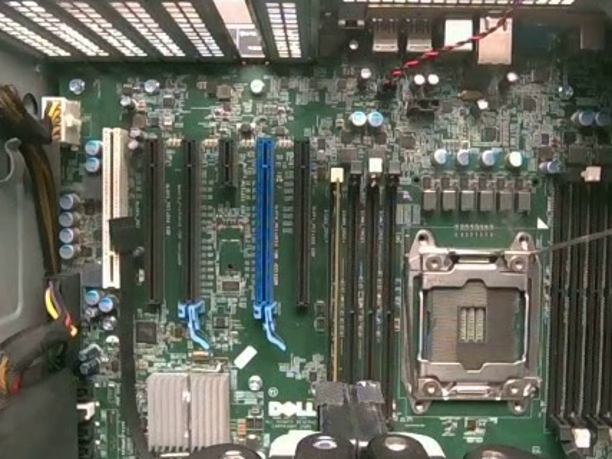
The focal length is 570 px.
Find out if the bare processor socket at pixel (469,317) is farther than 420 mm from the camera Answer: no
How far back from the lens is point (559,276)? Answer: 315 mm
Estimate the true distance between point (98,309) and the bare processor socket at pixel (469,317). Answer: 210 mm
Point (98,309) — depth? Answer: 320 mm
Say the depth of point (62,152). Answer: 321 mm
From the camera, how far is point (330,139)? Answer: 318 mm
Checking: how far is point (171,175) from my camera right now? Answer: 320 mm
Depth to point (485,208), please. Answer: 312 mm
